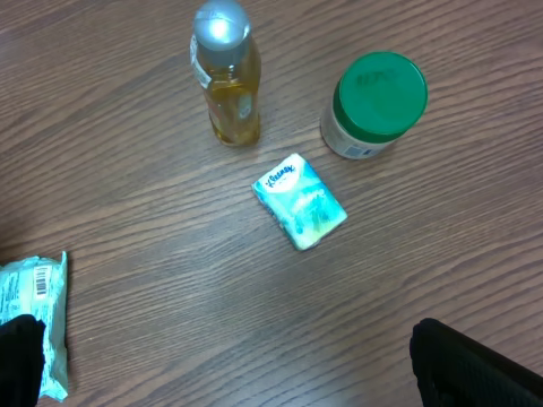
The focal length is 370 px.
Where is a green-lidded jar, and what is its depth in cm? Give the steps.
Pixel: (377, 106)
Edges: (342, 76), (402, 135)
Size in the image = sqrt((402 - 342)^2 + (135 - 76)^2) = 84 px
Physical size: about 6.2 cm
Depth = focal length * physical size / size in the image = 370 * 6.2 / 84 = 27.3 cm
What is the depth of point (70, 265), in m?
0.353
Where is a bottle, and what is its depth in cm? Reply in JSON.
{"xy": [223, 49], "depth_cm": 20.3}
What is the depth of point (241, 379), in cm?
33.3
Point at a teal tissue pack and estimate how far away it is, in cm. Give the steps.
Pixel: (293, 193)
Edges: (274, 168), (324, 234)
Size in the image = sqrt((324 - 274)^2 + (234 - 168)^2) = 83 px
Physical size: about 7.2 cm
Depth = focal length * physical size / size in the image = 370 * 7.2 / 83 = 32.1 cm
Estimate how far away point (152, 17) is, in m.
0.377
